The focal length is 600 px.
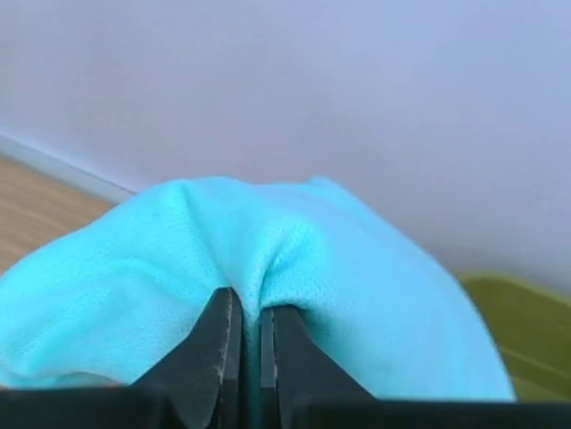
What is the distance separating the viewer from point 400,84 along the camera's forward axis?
1.649 feet

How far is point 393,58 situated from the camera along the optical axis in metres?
0.486

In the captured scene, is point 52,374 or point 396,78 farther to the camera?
point 396,78

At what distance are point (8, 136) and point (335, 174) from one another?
46.0 cm

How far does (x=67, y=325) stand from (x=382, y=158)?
17.68 inches

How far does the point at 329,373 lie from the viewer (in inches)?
3.59

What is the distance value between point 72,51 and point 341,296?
576 millimetres

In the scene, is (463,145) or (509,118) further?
(463,145)

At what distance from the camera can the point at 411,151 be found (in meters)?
0.552

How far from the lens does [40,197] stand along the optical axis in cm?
73.3

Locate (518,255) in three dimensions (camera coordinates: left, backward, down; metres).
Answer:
(-0.231, -0.599, 0.041)

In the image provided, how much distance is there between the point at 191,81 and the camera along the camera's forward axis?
1.931 ft

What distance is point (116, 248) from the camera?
16.2 cm

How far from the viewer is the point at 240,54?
1.771 feet

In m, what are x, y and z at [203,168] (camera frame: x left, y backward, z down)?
(0.093, -0.682, -0.052)

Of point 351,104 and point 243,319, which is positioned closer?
point 243,319

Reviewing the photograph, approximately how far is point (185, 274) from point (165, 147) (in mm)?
550

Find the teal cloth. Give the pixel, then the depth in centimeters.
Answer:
(309,264), 13.0 centimeters
